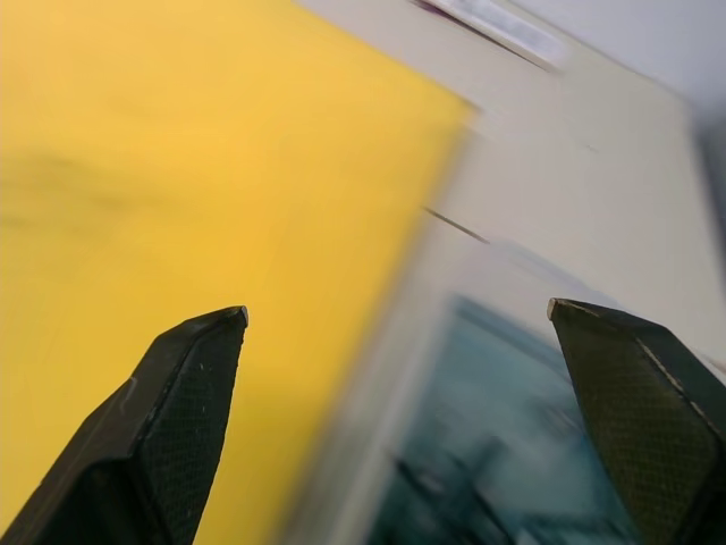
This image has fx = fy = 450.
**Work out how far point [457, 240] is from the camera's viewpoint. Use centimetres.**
25.1 centimetres

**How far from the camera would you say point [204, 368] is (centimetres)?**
7.8 centimetres

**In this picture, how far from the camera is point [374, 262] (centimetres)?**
21.1 centimetres

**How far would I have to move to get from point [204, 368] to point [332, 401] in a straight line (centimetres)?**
9.9 centimetres

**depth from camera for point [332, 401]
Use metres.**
0.170 metres

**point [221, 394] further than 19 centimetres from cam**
Nope

